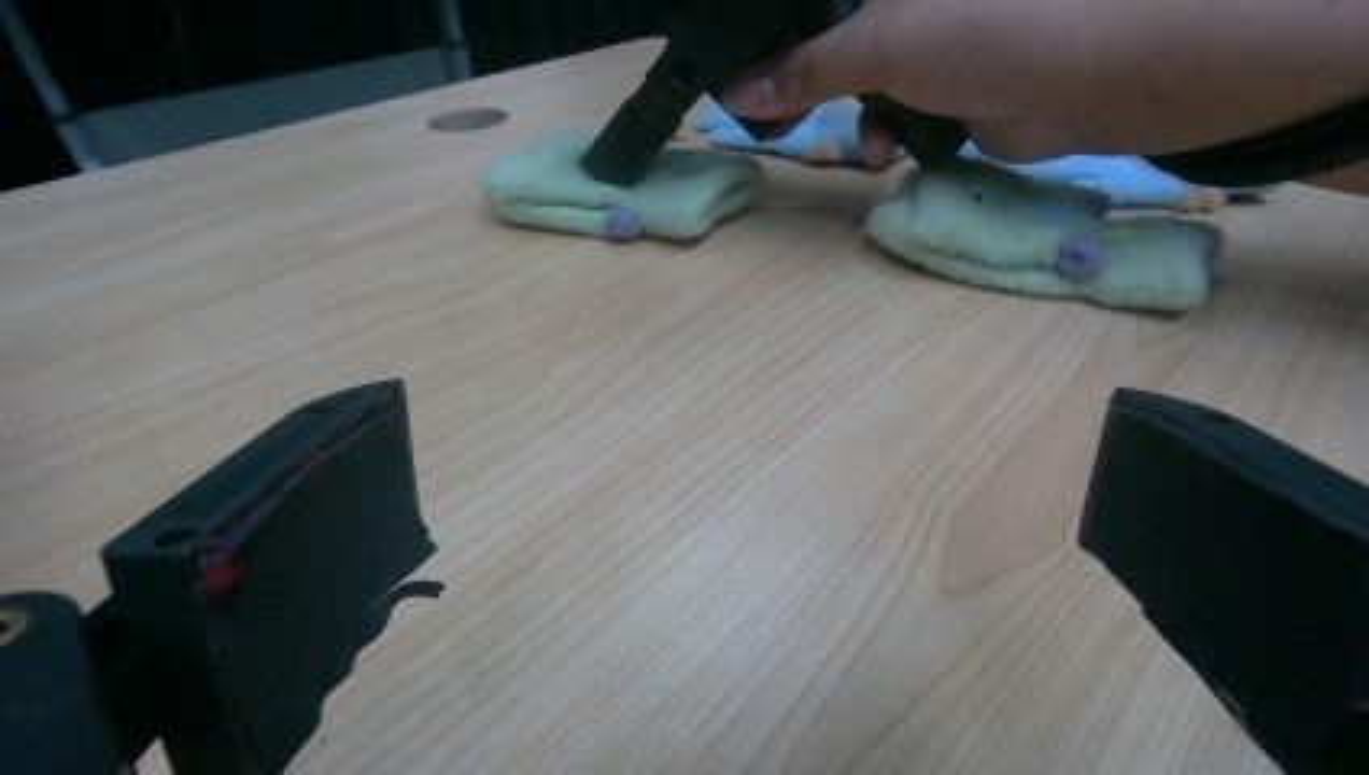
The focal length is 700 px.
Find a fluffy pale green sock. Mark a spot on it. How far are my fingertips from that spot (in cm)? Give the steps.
Where the fingertips would meet: pixel (744, 434), depth: about 11.4 cm
Fluffy pale green sock: pixel (702, 185), depth: about 29.2 cm
Forward = object depth - fingertip depth = 29.2 - 11.4 = 17.8 cm
Right of the fingertips: about -0.2 cm
Down from the fingertips: about -9.2 cm
Total distance = sqrt(forward^2 + right^2 + down^2) = sqrt(17.8^2 + (-0.2)^2 + (-9.2)^2) = 20.0 cm
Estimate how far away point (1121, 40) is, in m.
0.202
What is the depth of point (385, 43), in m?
1.503
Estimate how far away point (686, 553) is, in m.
0.162
